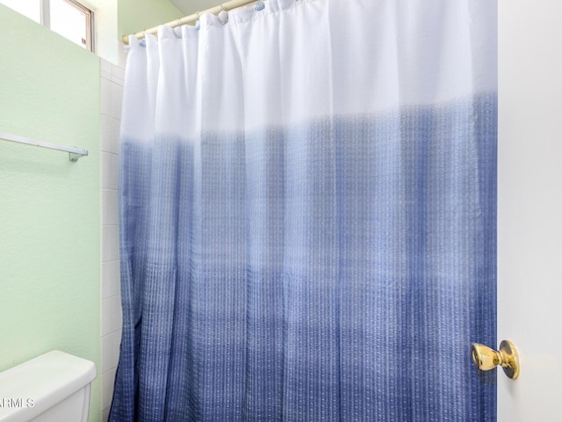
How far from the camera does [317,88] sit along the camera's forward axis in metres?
0.88

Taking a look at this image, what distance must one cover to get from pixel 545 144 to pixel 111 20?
159 centimetres

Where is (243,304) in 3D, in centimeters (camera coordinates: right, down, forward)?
(-14, 36, 102)

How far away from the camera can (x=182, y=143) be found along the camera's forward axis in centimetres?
111

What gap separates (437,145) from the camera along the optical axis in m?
0.78

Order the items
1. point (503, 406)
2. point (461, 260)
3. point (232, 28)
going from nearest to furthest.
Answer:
point (503, 406) → point (461, 260) → point (232, 28)

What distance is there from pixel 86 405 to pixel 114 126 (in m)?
1.05

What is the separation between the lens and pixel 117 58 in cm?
119

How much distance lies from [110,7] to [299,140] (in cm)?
110

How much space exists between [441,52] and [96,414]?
5.97 ft

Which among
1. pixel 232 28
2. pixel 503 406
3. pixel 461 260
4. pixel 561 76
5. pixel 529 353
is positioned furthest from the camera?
pixel 232 28

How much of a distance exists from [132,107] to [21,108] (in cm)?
37

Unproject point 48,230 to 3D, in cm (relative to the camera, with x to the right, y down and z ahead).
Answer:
(-81, 7, 92)

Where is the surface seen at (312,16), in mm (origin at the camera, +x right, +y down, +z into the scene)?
(107, -661, 903)

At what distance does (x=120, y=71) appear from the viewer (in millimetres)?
1191

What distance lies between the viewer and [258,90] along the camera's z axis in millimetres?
966

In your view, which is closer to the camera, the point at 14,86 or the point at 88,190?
the point at 14,86

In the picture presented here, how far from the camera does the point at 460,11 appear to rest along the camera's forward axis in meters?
0.74

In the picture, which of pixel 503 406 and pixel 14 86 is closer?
pixel 503 406

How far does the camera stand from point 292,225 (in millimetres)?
915

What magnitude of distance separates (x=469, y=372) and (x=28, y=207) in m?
1.42

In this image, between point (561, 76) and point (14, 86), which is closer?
point (561, 76)

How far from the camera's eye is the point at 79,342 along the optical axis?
1.03 metres
